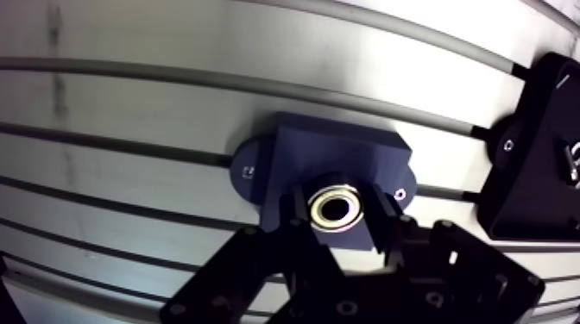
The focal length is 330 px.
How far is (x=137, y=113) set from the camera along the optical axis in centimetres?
18.5

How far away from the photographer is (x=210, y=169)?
204mm

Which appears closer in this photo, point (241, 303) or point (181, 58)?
point (241, 303)

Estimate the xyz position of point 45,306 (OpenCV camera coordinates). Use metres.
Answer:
(-0.249, 0.152, 0.268)

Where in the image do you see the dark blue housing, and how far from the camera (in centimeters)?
(345, 158), 17.6 centimeters

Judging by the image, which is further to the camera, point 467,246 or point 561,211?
point 561,211

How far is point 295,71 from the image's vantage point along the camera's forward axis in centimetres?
17.5

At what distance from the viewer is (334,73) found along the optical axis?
6.91 inches

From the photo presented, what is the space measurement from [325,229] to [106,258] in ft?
0.61

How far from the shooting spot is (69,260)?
0.813 feet

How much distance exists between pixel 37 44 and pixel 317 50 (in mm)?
174

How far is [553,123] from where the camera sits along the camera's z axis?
0.606 ft

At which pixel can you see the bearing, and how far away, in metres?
(337,208), 0.182 metres

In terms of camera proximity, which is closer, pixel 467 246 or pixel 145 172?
pixel 467 246

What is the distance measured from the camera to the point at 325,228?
184 mm

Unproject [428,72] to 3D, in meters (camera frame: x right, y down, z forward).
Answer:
(0.088, -0.054, 0.174)

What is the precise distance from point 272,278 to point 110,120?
0.17 metres

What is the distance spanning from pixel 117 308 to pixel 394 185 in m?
0.27

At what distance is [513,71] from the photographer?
181mm

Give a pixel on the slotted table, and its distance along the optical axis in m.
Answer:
[130,113], 0.185 m
